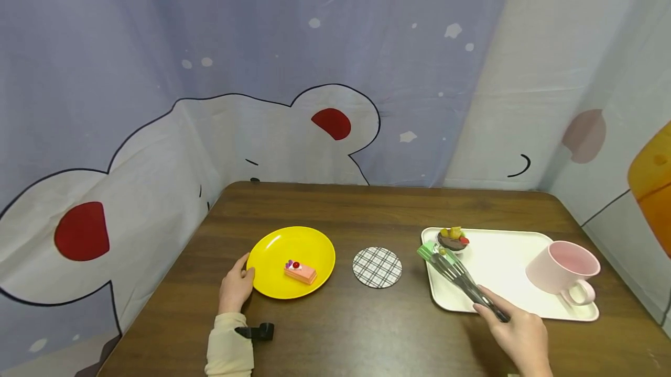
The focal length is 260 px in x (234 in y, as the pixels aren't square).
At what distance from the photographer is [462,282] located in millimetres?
470

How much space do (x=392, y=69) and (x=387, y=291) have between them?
0.54 meters

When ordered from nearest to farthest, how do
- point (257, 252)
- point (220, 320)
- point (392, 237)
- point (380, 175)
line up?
1. point (220, 320)
2. point (257, 252)
3. point (392, 237)
4. point (380, 175)

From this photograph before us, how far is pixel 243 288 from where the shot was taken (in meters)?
0.49

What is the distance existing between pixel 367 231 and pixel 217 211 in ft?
1.44

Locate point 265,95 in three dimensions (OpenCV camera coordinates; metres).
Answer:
(-0.182, -0.256, 0.633)

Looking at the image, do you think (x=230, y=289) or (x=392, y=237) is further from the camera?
(x=392, y=237)

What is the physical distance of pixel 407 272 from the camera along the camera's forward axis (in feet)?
1.91

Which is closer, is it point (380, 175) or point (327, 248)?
point (327, 248)

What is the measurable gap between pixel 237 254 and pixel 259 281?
11.9 cm

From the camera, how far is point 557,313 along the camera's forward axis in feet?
1.64

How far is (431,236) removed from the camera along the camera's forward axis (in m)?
0.62

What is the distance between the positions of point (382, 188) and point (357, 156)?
5.88 inches

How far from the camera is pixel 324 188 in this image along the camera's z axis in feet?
2.71

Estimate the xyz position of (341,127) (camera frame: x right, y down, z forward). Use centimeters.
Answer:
(0.7, -18.0, 67.2)

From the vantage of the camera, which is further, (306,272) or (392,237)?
(392,237)

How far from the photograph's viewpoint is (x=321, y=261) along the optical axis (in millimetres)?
575

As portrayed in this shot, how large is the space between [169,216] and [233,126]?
12.02 inches

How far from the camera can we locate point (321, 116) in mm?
660

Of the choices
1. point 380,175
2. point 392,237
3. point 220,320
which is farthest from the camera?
point 380,175

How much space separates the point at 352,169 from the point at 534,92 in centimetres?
48.8

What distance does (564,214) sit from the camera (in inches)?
27.46

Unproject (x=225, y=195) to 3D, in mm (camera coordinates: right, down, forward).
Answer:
(-359, 20, 808)
